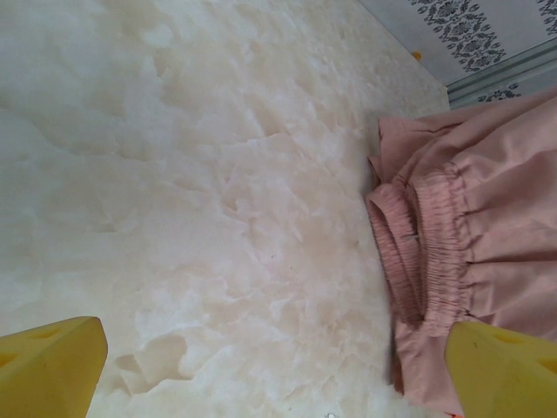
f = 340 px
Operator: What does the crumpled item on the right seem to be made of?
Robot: Soft woven fabric
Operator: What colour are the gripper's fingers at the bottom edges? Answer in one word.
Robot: Yellow
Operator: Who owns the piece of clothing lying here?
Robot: Can't tell from the photo
Operator: Checking: how far is the gathered elastic waistband at (435, 248) from my camera right now, in meters?
Robot: 0.318 metres
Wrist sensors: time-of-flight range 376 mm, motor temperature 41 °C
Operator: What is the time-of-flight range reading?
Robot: 376 mm
